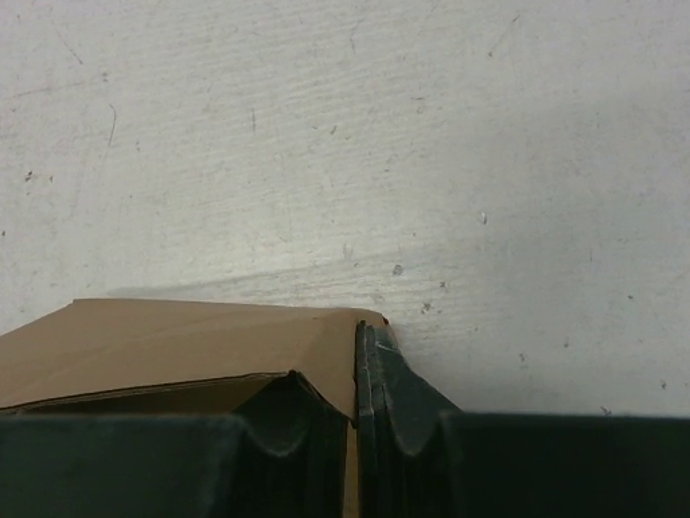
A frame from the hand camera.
From the camera, how far is the spot at column 193, row 136? Give it in centimeters. Digits only.
Answer: 23.1
Say the depth of the spot at column 248, row 53. Give it in centimeters. Digits only.
Answer: 23.3
Estimate the camera's range to the spot at column 301, row 331. Give it in centimeters. Digits only.
Answer: 19.9
So which is further, the spot at column 209, row 265 or the spot at column 595, row 287?
Answer: spot at column 209, row 265
How far into the scene is the spot at column 476, row 180, counting from the camera? Give it in centimeters. Digits only.
Answer: 20.3
How far does the camera sit from the spot at column 23, row 351? Give it in centimeters. Digits only.
Answer: 20.9
The spot at column 476, row 180 to the spot at column 248, row 53, how far? Give it in centimeters. Digits only.
Answer: 11.6
